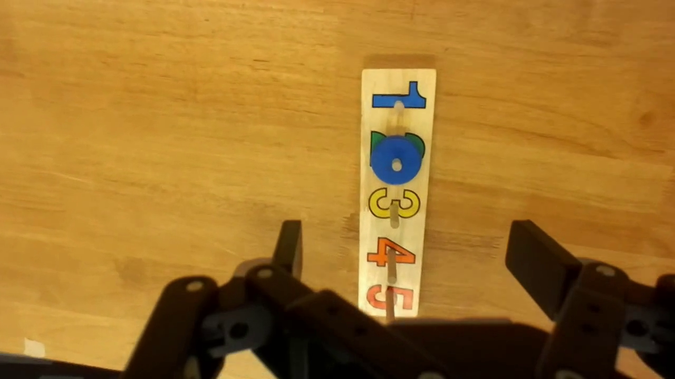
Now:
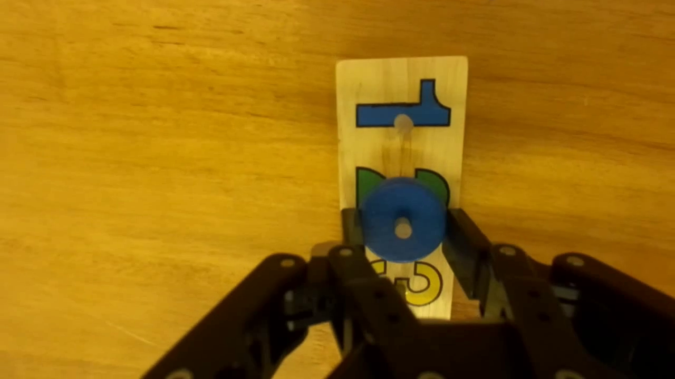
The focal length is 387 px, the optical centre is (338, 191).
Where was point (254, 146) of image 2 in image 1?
[307, 130]
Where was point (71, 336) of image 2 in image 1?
[184, 248]
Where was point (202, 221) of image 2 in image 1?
[273, 175]
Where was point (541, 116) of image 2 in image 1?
[475, 116]
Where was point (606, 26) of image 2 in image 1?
[510, 66]
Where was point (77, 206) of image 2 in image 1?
[196, 164]
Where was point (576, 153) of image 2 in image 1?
[495, 138]
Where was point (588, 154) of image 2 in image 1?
[502, 139]
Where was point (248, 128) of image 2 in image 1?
[304, 119]
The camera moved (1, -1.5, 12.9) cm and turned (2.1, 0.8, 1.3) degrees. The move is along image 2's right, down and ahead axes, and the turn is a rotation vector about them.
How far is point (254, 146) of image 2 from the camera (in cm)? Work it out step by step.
Same point in image 1: (307, 130)
Lens distortion: small
With the camera's turn undone = (307, 130) rotated by (-2.1, -0.8, -1.3) degrees = (301, 145)
Shift in x = 301 − 254 = 47 px
Pixels from centre = 301 − 338 = -37 px
Depth = (focal length × move right − pixels from centre × move ahead) / shift = (387 × 1 − (-37) × 12.9) / 47 = (387 − (-477.3)) / 47 = 864.3 / 47 = 18.4 cm
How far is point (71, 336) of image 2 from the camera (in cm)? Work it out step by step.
Same point in image 1: (184, 248)
Lens distortion: small
With the camera's turn undone = (184, 248) rotated by (-2.1, -0.8, -1.3) degrees = (178, 267)
Shift in x = 178 − 71 = 107 px
Pixels from centre = 178 − 338 = -160 px
Depth = (focal length × move right − pixels from centre × move ahead) / shift = (387 × 1 − (-160) × 12.9) / 107 = (387 − (-2064)) / 107 = 2451 / 107 = 22.9 cm
